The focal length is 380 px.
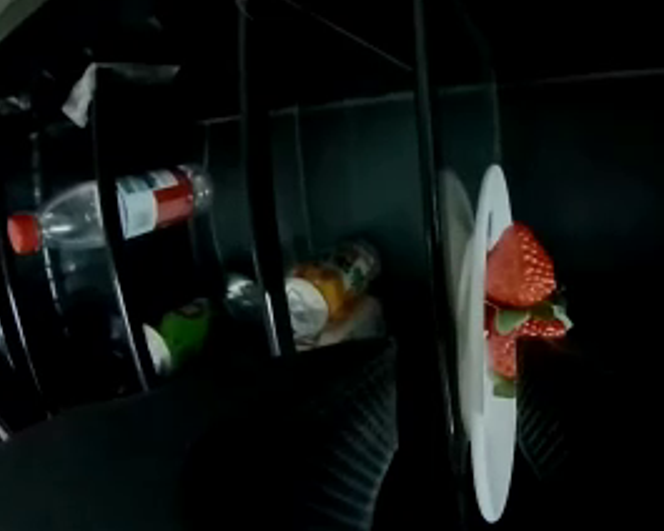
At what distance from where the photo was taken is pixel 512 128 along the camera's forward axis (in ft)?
0.99

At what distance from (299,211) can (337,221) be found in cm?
4.8

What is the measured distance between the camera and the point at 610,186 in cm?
27.4

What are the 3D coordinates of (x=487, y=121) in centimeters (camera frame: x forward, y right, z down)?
(29.0, 13.1, -12.3)

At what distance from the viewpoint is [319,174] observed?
1.384 feet

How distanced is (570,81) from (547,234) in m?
0.15

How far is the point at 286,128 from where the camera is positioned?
0.43 meters

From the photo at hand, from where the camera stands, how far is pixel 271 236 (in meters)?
0.16

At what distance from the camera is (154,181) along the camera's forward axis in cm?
42.1

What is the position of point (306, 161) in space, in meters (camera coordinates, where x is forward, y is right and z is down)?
(0.426, -0.031, -0.115)

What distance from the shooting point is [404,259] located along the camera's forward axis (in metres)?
0.41

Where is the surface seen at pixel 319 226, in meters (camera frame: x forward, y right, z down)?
(0.438, -0.015, -0.043)

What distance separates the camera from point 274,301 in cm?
16.5

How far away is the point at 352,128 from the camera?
1.280 feet
